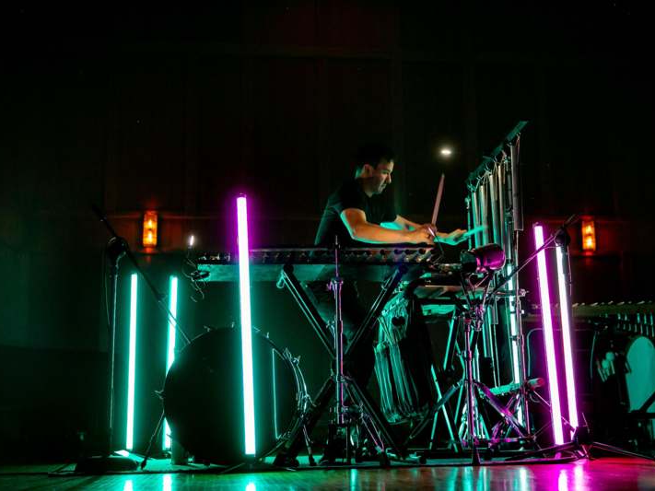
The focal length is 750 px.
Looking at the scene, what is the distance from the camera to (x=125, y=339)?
5.79 meters

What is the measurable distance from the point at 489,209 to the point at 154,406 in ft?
10.1

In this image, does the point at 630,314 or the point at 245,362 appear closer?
the point at 245,362

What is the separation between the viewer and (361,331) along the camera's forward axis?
163 inches

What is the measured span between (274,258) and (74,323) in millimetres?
4473

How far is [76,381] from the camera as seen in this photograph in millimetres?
6587

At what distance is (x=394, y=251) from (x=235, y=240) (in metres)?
0.85

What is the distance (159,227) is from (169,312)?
401cm

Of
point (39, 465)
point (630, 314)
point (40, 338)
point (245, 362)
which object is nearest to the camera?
point (245, 362)

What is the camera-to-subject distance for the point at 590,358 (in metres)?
5.69

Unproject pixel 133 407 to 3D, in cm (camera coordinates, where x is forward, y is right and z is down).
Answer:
(490, -128, 106)

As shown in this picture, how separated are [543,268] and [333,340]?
131 cm

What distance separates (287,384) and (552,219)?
17.2ft

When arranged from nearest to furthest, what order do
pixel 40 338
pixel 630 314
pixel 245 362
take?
pixel 245 362 < pixel 630 314 < pixel 40 338

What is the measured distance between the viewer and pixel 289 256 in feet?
13.1

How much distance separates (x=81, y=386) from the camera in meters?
6.53

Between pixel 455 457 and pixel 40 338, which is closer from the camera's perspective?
pixel 455 457

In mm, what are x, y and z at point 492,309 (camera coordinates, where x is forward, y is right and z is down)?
(5265, 1165, 456)

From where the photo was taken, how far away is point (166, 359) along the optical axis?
502 cm

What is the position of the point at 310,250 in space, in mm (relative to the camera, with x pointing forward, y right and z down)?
(3990, -89, 25)

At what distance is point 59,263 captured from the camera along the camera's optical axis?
25.5 ft

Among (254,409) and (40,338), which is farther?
(40,338)

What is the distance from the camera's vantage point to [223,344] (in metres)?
3.86
